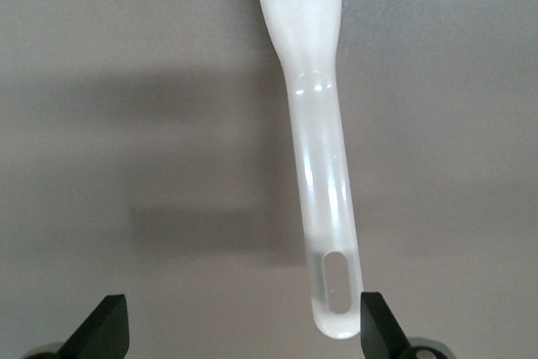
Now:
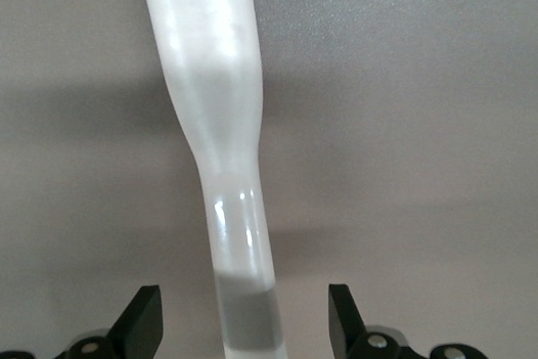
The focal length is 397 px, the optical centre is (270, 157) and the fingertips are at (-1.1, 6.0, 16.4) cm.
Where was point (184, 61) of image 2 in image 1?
out of view
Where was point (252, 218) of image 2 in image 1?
[330, 117]
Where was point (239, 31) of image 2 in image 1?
out of view
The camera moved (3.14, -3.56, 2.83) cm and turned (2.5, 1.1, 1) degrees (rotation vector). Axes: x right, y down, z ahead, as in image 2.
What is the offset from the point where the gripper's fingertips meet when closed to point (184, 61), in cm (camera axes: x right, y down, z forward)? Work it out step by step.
Same point in image 1: out of view, so can't triangulate
Depth ≈ 14.6 cm
Right of the camera = (x − centre x) × depth ÷ focal length = (184 − 270) × 14.6 ÷ 397 = -3.2 cm
Down from the camera = (y − centre y) × depth ÷ focal length = (61 − 157) × 14.6 ÷ 397 = -3.5 cm
From the fingertips = (right, down, depth) − fingertips = (-3.2, -3.5, 14.6) − (-1.1, 6.0, 16.4) = (-2.1, -9.5, -1.8) cm
Would closing now pinch that exact spot? no
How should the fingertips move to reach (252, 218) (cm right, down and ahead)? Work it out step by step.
Same point in image 1: (330, 117)
Lens distortion: small
With the camera's turn undone = (330, 117) rotated by (-2.5, -1.1, -1) degrees = (321, 134)
Parallax in y = 134 − 218 = -84 px
Pixels from centre = 134 − 157 = -23 px
Depth = (focal length × move down − pixels from centre × move ahead) ÷ parallax = (397 × (-3.56) − (-23) × 2.83) ÷ (-84) = (-1413.32 − (-65.09)) ÷ (-84) = -1348.23 ÷ (-84) = 16.1 cm
Right of the camera = (x − centre x) × depth ÷ focal length = (252 − 270) × 16.1 ÷ 397 = -0.7 cm
Down from the camera = (y − centre y) × depth ÷ focal length = (218 − 157) × 16.1 ÷ 397 = 2.5 cm
From the fingertips = (right, down, depth) − fingertips = (-0.7, 2.5, 16.1) − (-1.1, 6.0, 16.4) = (0.4, -3.5, -0.3) cm
Would closing now pinch that exact spot? no
